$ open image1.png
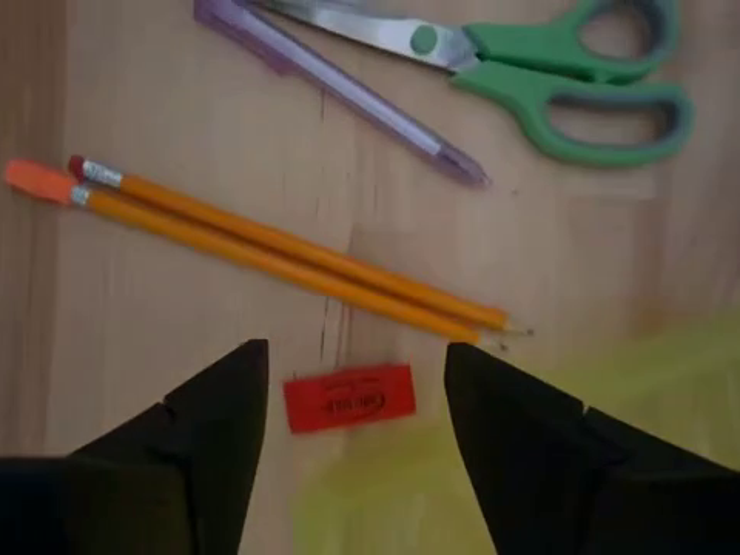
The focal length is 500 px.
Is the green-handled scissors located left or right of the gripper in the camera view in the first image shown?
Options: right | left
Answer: right
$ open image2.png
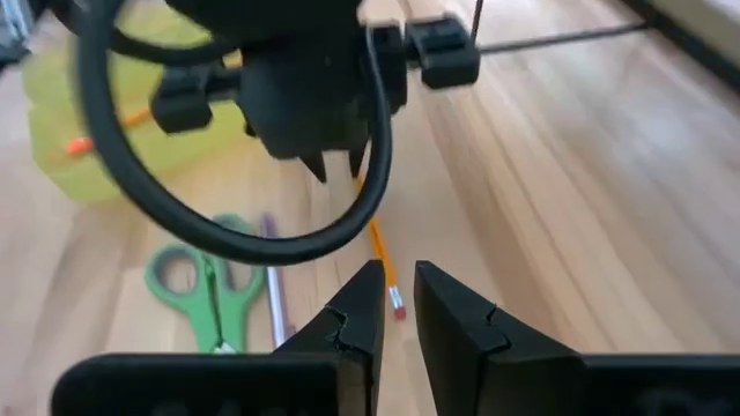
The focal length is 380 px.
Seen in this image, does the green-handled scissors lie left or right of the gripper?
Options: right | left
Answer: left
